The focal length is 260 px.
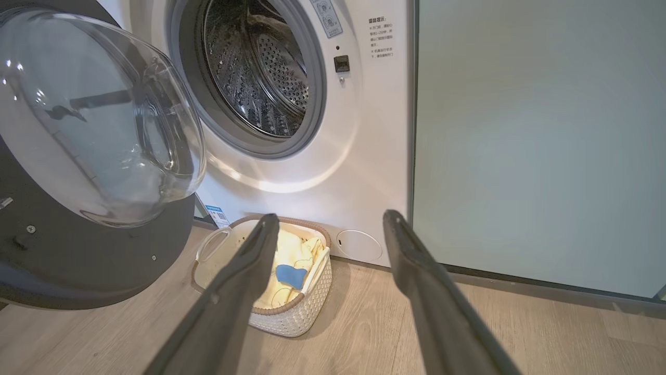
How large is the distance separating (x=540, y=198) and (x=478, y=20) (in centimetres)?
26.8

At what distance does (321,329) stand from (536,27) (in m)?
0.598

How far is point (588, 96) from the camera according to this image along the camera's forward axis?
10.85 inches

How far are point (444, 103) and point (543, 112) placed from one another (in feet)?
0.384

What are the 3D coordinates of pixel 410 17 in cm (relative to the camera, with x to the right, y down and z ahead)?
(9.3, -19.9, 29.3)

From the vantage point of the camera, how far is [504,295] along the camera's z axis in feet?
1.788

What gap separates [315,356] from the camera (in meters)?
0.498

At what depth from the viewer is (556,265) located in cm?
43.2

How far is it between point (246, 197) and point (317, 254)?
0.773 feet

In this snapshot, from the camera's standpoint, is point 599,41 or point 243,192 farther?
point 243,192

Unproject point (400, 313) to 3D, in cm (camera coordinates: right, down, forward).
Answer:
(14.8, 27.0, 54.0)

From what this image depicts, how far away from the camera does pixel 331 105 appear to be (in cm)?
42.1

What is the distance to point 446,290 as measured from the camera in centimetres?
6.5

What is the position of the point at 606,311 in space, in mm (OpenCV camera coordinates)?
(558, 251, 478)

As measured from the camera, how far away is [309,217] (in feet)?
1.971

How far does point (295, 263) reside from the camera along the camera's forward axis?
20.91 inches

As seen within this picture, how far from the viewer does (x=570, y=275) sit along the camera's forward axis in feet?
1.426

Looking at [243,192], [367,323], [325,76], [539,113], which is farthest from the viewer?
[243,192]

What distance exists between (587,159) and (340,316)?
50.8 centimetres

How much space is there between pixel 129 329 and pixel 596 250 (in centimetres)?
101.4

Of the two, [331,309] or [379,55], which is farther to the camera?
[331,309]

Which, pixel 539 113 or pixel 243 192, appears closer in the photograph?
pixel 539 113

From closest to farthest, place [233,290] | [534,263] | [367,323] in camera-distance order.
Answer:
[233,290] < [534,263] < [367,323]
